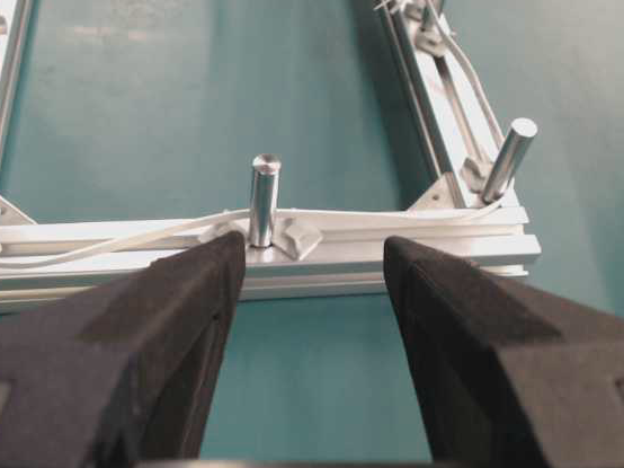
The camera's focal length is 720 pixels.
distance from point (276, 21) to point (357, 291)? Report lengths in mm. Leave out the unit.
230

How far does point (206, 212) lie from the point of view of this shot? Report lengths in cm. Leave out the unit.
38.6

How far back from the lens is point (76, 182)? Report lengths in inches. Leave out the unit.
15.3

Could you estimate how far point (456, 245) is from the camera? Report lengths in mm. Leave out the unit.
364

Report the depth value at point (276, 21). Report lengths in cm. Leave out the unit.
50.1

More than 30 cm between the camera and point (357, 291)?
yes

